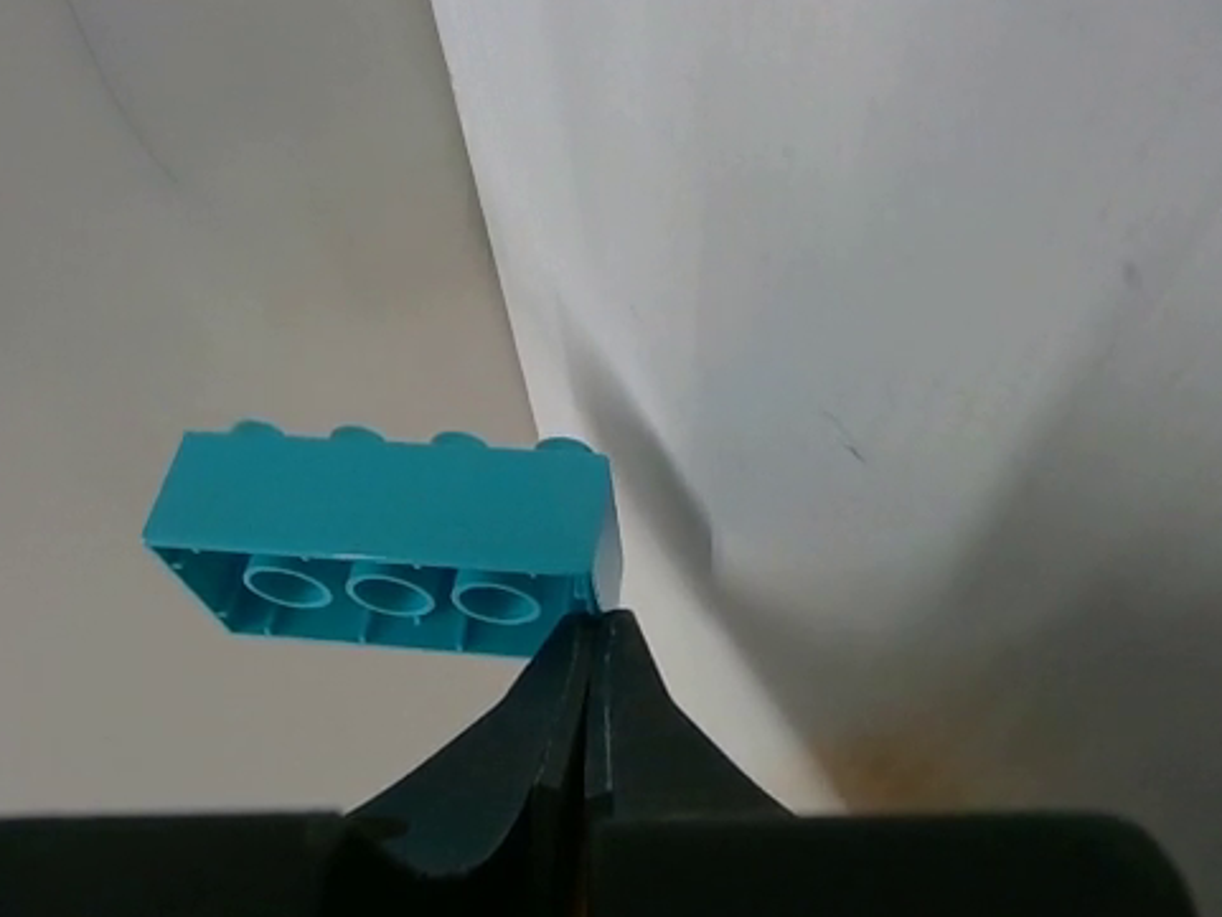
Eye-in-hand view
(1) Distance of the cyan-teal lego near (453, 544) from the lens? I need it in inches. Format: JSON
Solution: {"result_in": 5}
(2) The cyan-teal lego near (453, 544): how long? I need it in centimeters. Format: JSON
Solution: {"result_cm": 6}
